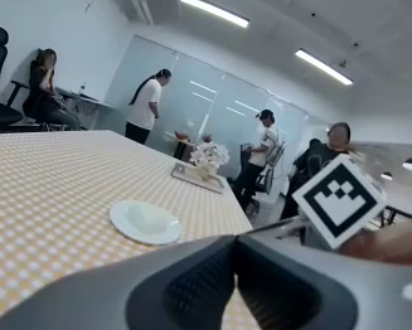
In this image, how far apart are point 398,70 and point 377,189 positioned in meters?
4.652

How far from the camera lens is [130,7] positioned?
2.873m

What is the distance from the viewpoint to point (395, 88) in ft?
8.445

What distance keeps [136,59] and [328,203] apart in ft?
13.505

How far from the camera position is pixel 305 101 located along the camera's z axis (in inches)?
145.35

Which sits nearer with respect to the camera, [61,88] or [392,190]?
[61,88]

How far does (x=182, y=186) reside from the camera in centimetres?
74.5

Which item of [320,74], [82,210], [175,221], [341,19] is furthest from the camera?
[320,74]

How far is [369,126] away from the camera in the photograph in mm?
3158

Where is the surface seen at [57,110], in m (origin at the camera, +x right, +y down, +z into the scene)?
(-1.800, -0.601, 1.960)

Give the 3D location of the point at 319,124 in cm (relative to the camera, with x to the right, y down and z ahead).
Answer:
(256.8, -89.5, 379.0)

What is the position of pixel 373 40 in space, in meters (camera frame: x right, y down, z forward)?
(2.779, -2.033, 2.047)

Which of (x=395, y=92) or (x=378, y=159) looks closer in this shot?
(x=395, y=92)

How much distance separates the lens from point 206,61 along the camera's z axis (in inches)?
135.56

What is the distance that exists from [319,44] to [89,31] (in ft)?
13.629

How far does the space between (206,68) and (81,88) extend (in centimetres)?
226.3

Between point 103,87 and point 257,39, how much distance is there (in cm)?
331.3

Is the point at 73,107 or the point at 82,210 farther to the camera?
the point at 73,107

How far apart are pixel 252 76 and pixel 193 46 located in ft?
4.472

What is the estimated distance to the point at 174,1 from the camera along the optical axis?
119.25 inches

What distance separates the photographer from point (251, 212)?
10.367ft

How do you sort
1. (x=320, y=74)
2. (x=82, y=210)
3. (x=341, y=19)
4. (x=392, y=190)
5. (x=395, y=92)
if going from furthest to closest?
(x=392, y=190) > (x=320, y=74) > (x=395, y=92) > (x=341, y=19) > (x=82, y=210)

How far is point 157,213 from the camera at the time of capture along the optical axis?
470 millimetres
